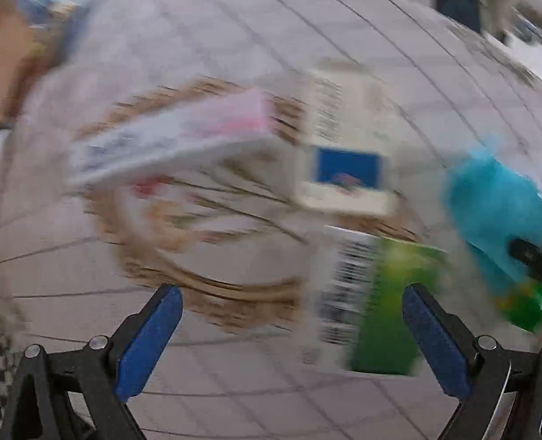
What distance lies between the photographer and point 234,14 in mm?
263

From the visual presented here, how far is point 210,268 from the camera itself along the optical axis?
0.803 feet

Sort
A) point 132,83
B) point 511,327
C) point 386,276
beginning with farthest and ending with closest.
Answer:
point 132,83, point 511,327, point 386,276

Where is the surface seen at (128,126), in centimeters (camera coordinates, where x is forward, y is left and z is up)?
(23.1, 14.0, 8.8)

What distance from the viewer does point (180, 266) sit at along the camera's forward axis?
24.8 cm

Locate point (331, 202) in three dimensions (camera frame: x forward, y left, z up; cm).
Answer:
(23.6, -5.3, 1.5)

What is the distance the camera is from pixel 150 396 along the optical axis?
0.798 feet

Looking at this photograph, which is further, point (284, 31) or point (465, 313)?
point (284, 31)

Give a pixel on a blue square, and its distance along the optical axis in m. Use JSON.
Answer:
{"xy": [346, 154], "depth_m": 0.236}

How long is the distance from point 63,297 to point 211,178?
253 millimetres

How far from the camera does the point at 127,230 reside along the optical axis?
0.258 metres

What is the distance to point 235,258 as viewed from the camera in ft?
0.797

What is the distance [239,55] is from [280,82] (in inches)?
2.41

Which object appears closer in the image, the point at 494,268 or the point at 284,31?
the point at 494,268

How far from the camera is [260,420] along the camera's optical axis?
228 millimetres

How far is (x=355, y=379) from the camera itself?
221mm

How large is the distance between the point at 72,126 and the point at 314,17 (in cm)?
33.7

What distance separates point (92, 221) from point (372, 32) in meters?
0.383
